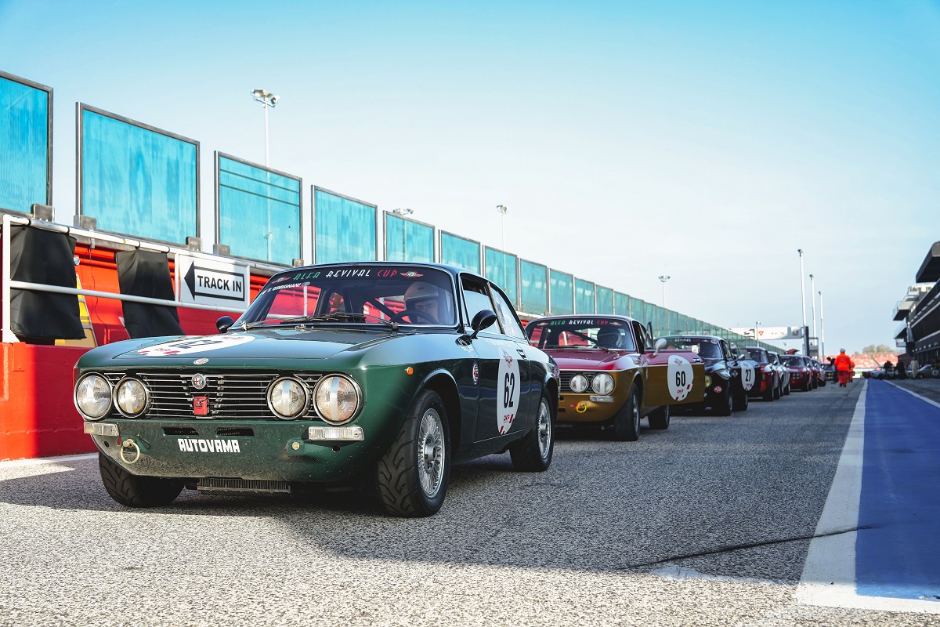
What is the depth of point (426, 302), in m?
6.16
